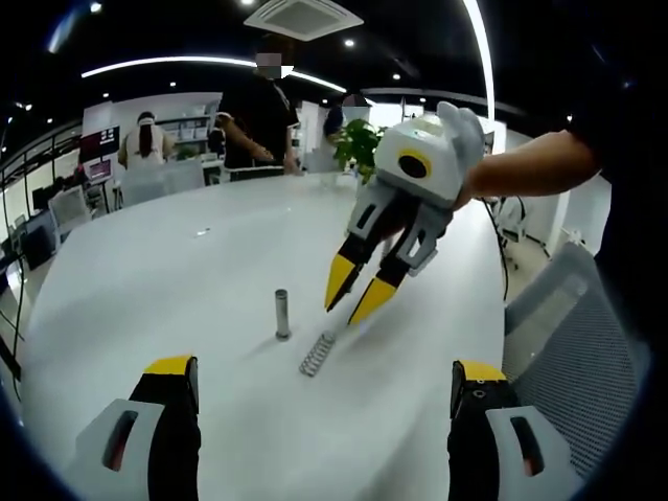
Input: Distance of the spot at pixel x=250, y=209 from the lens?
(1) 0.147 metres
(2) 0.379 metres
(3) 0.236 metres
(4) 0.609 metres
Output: (4)
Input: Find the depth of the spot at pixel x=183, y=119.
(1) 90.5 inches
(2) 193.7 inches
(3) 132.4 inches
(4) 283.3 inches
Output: (3)
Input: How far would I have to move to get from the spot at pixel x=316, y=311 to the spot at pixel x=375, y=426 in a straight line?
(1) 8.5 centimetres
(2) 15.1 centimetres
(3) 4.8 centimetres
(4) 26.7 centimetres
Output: (2)
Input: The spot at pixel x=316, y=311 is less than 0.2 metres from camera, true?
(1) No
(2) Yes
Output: (1)
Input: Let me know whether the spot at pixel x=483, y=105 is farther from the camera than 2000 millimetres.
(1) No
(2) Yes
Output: (2)
